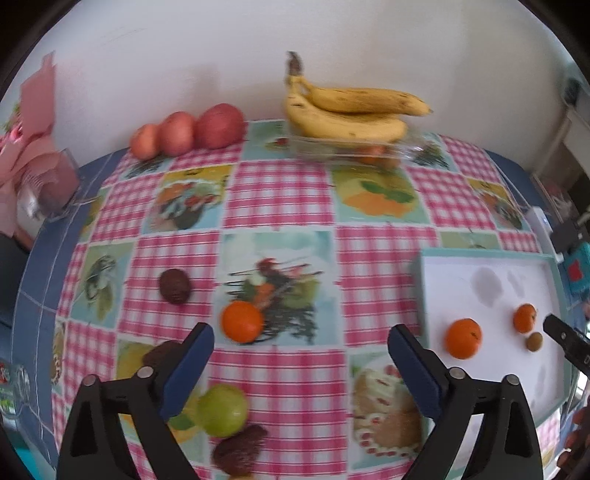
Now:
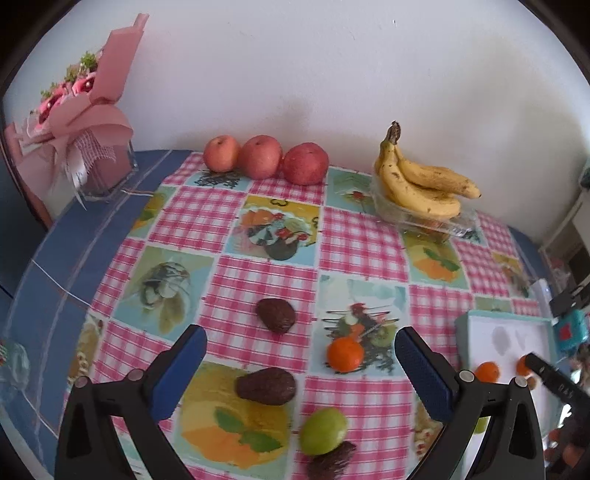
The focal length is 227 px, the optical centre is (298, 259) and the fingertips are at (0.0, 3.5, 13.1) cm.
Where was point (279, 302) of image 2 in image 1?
[171, 271]
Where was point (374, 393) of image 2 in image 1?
[288, 367]
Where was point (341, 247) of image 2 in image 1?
[250, 200]
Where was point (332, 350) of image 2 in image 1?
[224, 317]
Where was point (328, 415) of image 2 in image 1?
[215, 393]
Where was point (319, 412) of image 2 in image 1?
[212, 389]
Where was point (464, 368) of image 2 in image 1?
[423, 330]
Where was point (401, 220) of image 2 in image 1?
[324, 154]
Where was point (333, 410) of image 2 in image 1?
[227, 387]
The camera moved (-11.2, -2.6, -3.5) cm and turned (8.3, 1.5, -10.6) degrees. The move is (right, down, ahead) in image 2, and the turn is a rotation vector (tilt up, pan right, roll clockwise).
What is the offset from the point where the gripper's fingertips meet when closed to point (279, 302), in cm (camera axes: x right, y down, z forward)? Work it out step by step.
In image 1: (171, 271)
Lens distortion: too large to triangulate
Estimated depth ≈ 22.6 cm
Right of the camera = (x - centre x) × depth / focal length = (279 - 298) × 22.6 / 227 = -1.9 cm
Down from the camera = (y - centre y) × depth / focal length = (302 - 259) × 22.6 / 227 = 4.3 cm
Offset = (right, down, depth) - fingertips = (-1.9, 4.3, 22.6) - (0.0, 3.5, 13.1) = (-1.9, 0.8, 9.5) cm
Would closing now pinch that exact spot? no
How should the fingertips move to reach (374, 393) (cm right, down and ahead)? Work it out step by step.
In image 1: (288, 367)
Lens distortion: too large to triangulate
Estimated depth ≈ 20.1 cm
Right of the camera ≈ 8.0 cm
Down from the camera ≈ 14.1 cm
Offset = (right, down, depth) - fingertips = (8.0, 14.1, 20.1) - (0.0, 3.5, 13.1) = (8.0, 10.6, 7.0) cm
Would closing now pinch that exact spot? no
